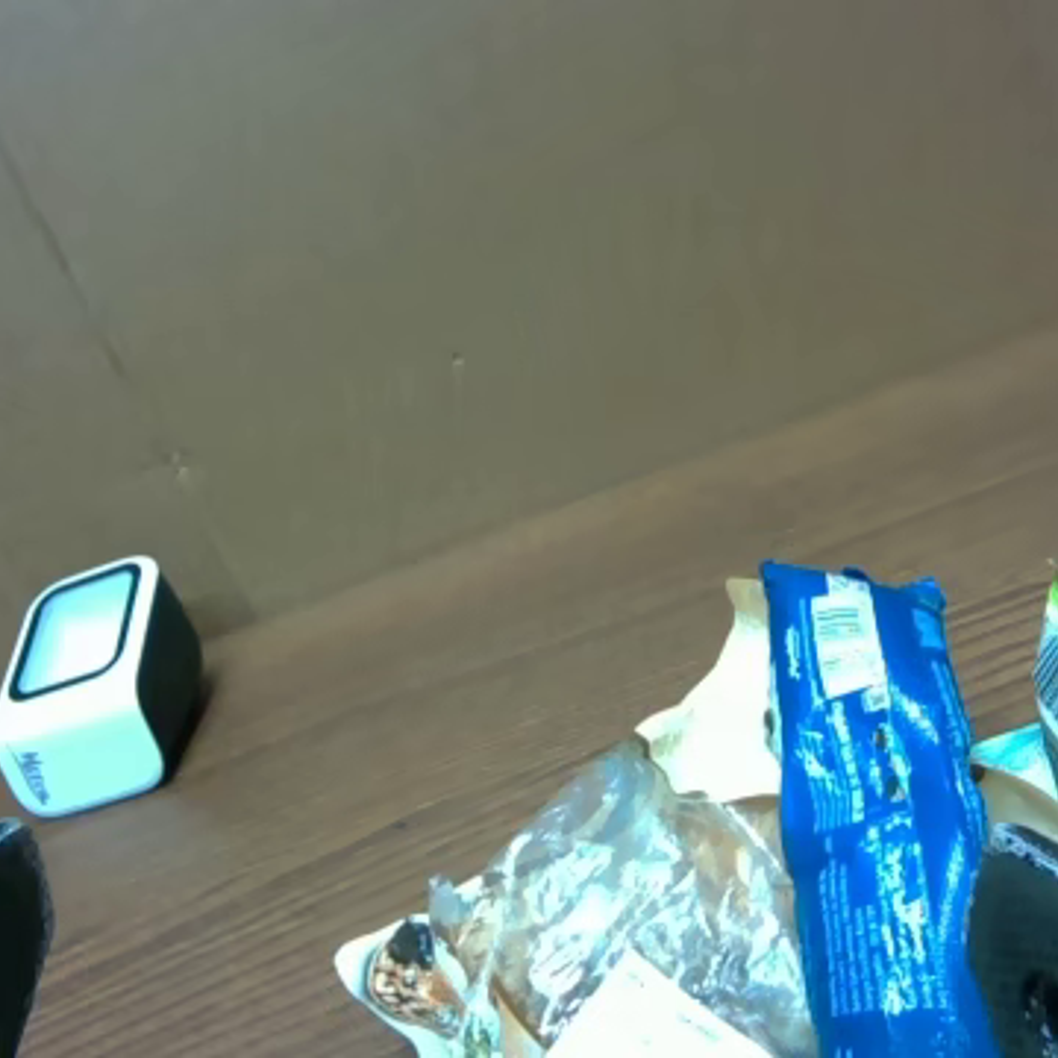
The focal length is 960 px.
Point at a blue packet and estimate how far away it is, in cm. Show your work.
Location: (880, 797)
Edges: (784, 815), (980, 800)
Size in the image = √((980 − 784)² + (815 − 800)²) = 197 px
Physical size ≈ 5.0 cm
Depth = focal length × physical size / size in the image = 960 × 5.0 / 197 = 24.4 cm
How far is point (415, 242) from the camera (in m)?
0.582
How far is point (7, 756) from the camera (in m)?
0.504
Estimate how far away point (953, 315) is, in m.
0.624
